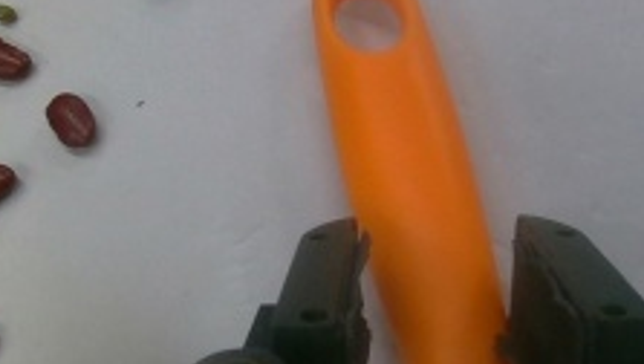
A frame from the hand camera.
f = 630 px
Estimate how far from the lens the orange brush @ <408, 174> is.
a: 17.8 cm
b: 9.8 cm
b: 9.8 cm
quick check: the spot at pixel <64, 44> or the spot at pixel <192, 252> closer to cam?
a: the spot at pixel <192, 252>
b: the spot at pixel <64, 44>
a: the spot at pixel <192, 252>
What's the camera's distance to the spot at pixel <472, 238>?
a: 3.2 cm
b: 1.9 cm
c: 9.5 cm
d: 5.5 cm
c: 9.5 cm
